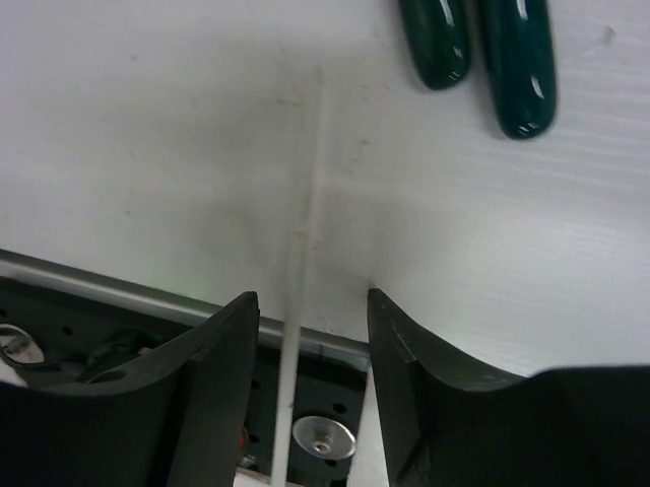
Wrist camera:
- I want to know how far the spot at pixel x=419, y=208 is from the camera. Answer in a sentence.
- It's 13.0 cm away.
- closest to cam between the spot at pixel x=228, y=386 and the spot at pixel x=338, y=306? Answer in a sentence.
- It's the spot at pixel x=228, y=386.
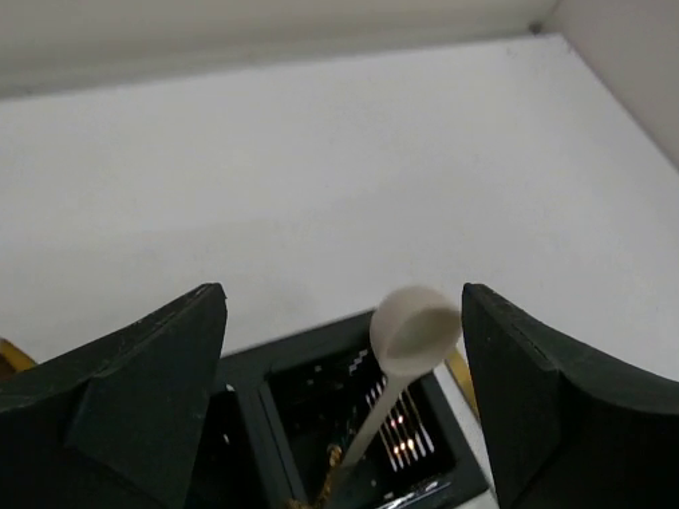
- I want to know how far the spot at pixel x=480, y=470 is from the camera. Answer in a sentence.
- It's 25.8 cm away.
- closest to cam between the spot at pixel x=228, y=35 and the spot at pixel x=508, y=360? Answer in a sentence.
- It's the spot at pixel x=508, y=360.
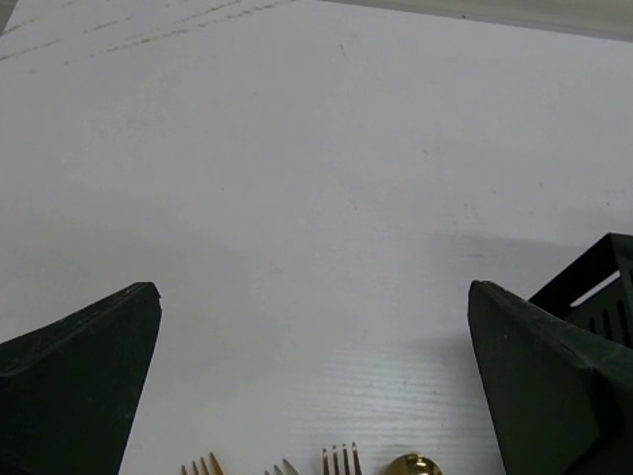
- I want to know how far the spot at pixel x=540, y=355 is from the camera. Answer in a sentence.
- It's 9.8 cm away.
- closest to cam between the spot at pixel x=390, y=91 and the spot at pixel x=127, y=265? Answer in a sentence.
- It's the spot at pixel x=127, y=265.
